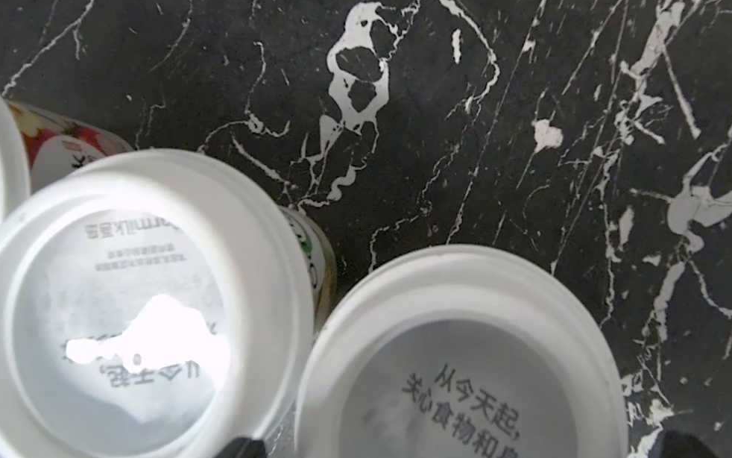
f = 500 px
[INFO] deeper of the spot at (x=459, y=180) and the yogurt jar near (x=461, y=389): the spot at (x=459, y=180)
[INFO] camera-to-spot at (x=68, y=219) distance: 12.1 cm
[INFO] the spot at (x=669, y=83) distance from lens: 15.3 cm
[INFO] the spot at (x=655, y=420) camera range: 16.2 cm
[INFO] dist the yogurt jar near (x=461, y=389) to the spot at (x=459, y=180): 7.9 cm
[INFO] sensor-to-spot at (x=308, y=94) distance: 18.6 cm
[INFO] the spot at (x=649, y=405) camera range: 16.2 cm
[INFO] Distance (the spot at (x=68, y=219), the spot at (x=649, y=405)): 17.4 cm
